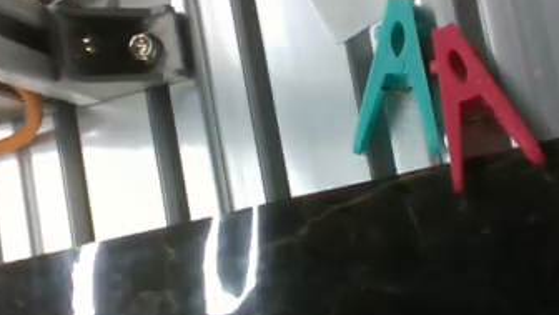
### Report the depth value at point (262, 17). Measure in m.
0.287

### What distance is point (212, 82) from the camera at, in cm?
28.9

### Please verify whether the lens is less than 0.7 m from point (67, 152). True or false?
True

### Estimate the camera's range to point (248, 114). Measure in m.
0.284

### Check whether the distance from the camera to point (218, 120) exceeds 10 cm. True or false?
True

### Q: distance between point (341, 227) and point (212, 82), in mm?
75

